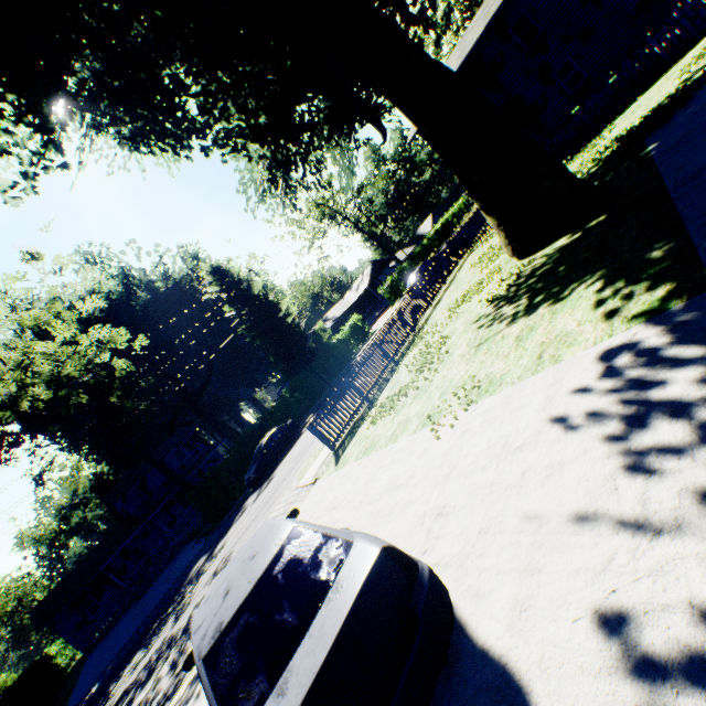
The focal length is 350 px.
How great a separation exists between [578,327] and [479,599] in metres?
3.95

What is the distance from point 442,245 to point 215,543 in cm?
5046

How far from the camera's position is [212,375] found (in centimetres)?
5691

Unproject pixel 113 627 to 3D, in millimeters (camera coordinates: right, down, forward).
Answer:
(-21750, 24850, 32000)

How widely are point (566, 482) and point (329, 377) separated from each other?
30.2 m

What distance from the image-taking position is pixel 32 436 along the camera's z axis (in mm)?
26672

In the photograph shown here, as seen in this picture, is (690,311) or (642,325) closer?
(690,311)

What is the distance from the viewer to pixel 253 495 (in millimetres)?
20344

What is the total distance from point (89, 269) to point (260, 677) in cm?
2719

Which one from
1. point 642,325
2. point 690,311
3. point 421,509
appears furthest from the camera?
point 421,509

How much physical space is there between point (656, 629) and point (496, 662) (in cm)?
115

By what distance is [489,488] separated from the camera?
4160 millimetres

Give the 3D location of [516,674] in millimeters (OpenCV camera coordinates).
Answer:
(1146, 2249, 2469)

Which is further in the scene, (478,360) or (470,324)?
(470,324)

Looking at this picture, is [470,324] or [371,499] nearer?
[371,499]

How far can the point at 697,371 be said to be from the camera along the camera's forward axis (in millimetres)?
3066

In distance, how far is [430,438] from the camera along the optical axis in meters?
6.50

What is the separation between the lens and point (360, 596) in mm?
2586

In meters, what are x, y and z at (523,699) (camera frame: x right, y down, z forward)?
(1.12, 2.29, 2.33)

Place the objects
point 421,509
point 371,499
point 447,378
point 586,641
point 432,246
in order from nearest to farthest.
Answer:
1. point 586,641
2. point 421,509
3. point 371,499
4. point 447,378
5. point 432,246

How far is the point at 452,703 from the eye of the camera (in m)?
2.68

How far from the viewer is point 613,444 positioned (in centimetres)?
321

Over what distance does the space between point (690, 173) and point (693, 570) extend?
677cm
